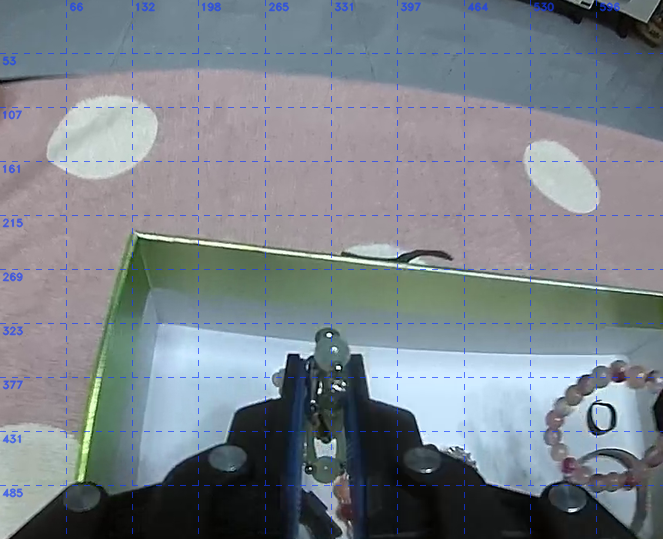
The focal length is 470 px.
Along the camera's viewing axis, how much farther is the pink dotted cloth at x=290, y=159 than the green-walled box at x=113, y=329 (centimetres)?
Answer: 14.4
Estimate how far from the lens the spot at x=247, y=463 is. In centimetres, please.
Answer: 7.9
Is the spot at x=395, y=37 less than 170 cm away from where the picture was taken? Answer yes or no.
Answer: Yes
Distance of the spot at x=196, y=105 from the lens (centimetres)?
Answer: 27.8
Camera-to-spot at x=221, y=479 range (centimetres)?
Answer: 7.5
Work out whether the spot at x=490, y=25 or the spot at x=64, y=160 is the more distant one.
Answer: spot at x=490, y=25
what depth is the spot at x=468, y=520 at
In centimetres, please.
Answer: 6.4
